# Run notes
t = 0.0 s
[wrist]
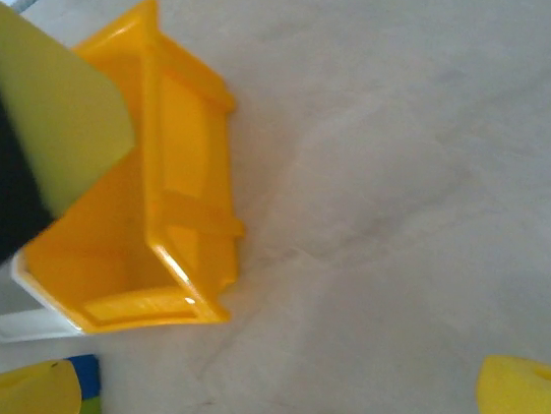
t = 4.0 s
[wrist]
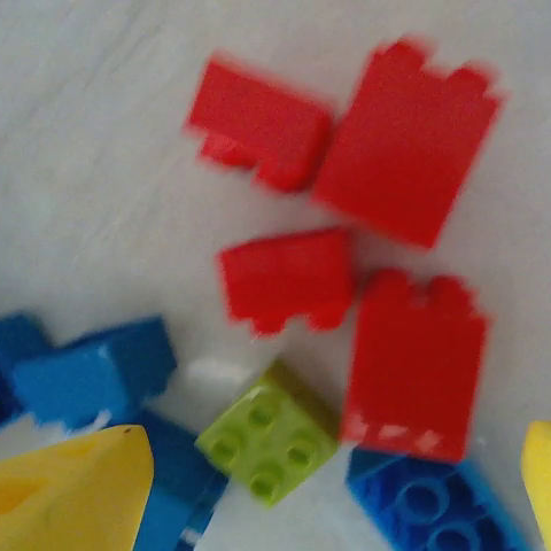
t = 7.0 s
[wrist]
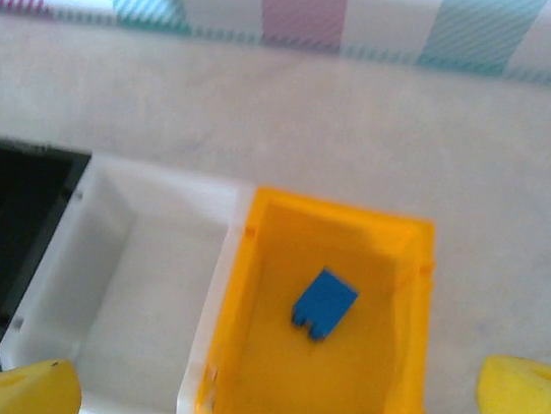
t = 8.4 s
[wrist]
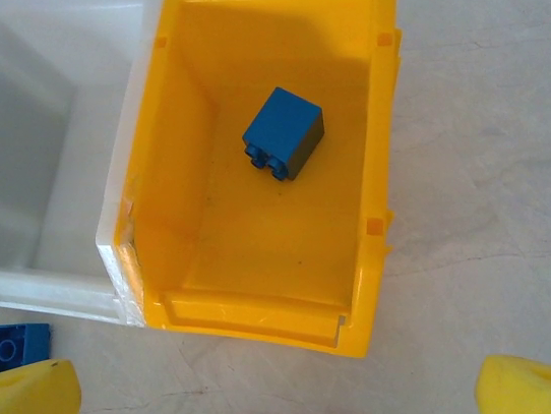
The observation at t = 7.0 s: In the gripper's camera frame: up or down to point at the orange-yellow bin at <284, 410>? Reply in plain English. Down, in its own frame.
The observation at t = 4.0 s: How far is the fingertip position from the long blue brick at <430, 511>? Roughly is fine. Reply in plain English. Looks like 5 centimetres.
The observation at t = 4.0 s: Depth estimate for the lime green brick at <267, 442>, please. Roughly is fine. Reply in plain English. 13 centimetres from the camera.
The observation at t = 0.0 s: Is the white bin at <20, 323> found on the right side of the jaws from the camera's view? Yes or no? No
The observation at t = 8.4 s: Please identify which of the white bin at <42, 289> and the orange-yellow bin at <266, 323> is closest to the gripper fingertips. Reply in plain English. The answer is the orange-yellow bin.
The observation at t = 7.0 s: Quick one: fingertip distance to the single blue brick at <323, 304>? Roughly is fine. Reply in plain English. Close to 19 centimetres.
